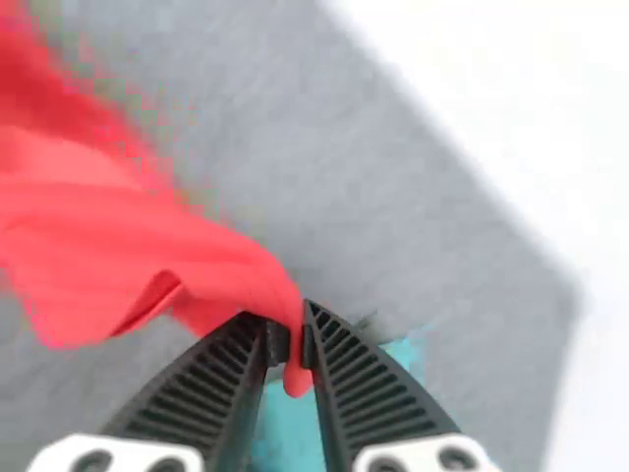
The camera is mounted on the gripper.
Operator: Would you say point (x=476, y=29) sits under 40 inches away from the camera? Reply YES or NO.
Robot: YES
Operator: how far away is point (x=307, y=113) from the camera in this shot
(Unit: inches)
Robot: around 16.9 inches
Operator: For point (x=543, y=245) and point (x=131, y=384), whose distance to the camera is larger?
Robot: point (x=543, y=245)
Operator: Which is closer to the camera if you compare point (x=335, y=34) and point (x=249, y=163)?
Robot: point (x=249, y=163)
